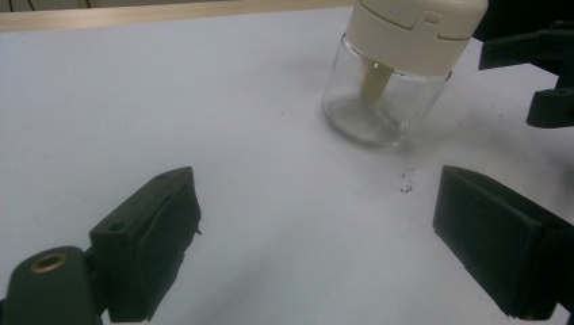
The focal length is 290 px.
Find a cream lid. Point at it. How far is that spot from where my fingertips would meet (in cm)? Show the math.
Where the fingertips would meet: pixel (312, 182), depth ≈ 11.4 cm
Cream lid: pixel (412, 34), depth ≈ 17.4 cm
Ahead = object depth - fingertip depth = 17.4 - 11.4 = 6.0 cm
Right of the fingertips ≈ 6.5 cm
Down from the fingertips ≈ -8.4 cm
Straight-line distance = √(ahead² + right² + down²) = √(6.0² + 6.5² + (-8.4)²) = 12.2 cm
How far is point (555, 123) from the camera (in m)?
0.174
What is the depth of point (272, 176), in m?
0.201
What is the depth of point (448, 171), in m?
0.088
